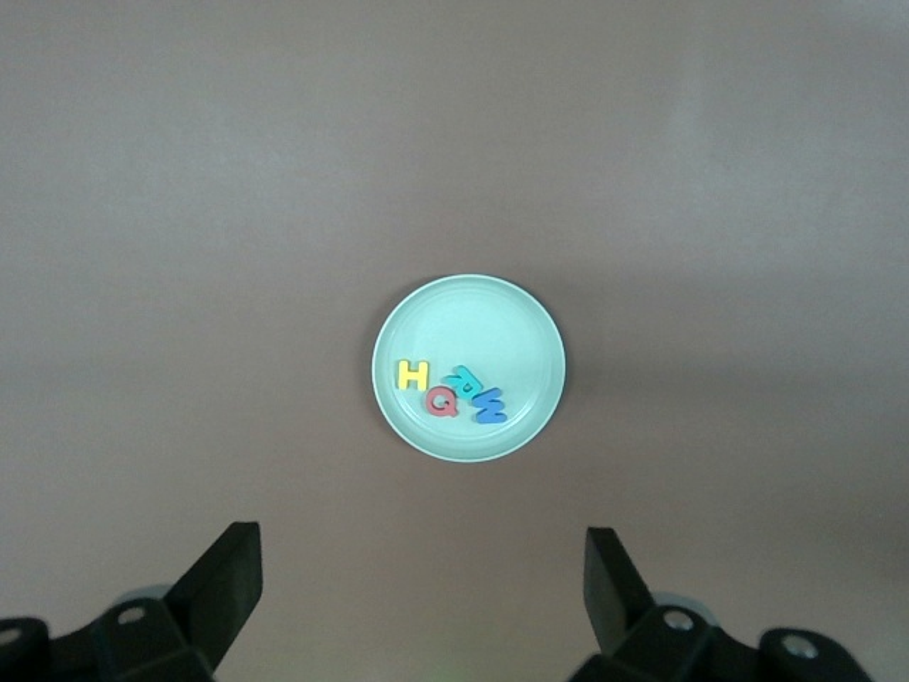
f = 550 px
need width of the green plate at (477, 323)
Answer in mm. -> 198
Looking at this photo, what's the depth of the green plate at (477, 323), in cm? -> 58.0
